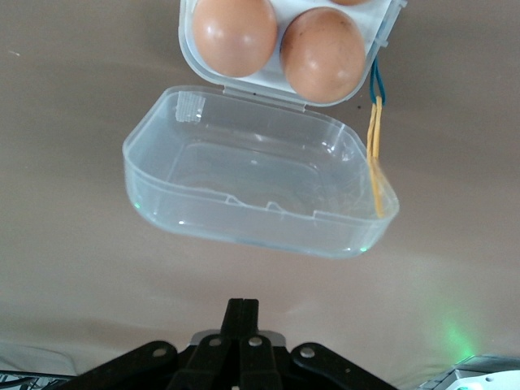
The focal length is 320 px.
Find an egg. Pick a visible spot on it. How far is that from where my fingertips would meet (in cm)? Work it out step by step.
Where the fingertips would meet: pixel (242, 317), depth ≈ 16.4 cm
Egg: pixel (236, 32), depth ≈ 14.2 cm
Ahead = object depth - fingertip depth = 14.2 - 16.4 = -2.2 cm
Right of the fingertips ≈ -0.2 cm
Down from the fingertips ≈ -13.8 cm
Total distance = √(ahead² + right² + down²) = √((-2.2)² + (-0.2)² + (-13.8)²) = 14.0 cm
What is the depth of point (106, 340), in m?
0.467
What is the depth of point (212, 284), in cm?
36.6
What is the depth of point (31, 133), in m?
0.235
